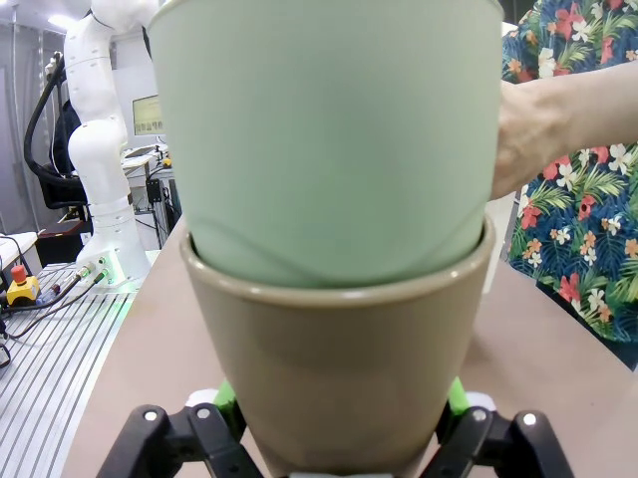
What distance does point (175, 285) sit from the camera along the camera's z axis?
522mm

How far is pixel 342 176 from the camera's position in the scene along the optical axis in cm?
5.8

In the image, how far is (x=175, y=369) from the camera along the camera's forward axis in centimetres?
35.2

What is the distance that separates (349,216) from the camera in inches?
2.41

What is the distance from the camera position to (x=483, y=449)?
8.4 centimetres

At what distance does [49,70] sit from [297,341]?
263.9 cm

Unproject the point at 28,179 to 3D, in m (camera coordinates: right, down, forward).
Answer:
(-3.471, -0.838, 3.207)

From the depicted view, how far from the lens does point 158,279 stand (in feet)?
1.776

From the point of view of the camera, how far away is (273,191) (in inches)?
2.39

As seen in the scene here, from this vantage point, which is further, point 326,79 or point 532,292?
point 532,292

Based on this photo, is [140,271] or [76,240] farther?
[76,240]

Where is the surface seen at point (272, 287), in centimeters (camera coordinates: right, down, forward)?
(-0.9, 0.7, 6.7)

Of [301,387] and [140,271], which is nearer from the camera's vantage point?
[301,387]

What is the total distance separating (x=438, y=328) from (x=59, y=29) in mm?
5459

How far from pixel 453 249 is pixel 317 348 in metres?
0.034

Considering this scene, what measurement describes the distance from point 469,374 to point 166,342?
34.4 centimetres

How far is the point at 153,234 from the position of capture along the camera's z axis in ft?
7.891

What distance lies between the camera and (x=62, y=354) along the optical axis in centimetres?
55.2

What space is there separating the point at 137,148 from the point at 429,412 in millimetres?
3570

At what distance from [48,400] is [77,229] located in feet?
6.124

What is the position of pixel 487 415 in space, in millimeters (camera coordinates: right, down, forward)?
(50, 49, 90)

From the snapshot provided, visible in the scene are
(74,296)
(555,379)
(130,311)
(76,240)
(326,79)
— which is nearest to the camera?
(326,79)

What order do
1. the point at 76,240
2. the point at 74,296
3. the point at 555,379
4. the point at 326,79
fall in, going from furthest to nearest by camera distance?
the point at 76,240, the point at 74,296, the point at 555,379, the point at 326,79
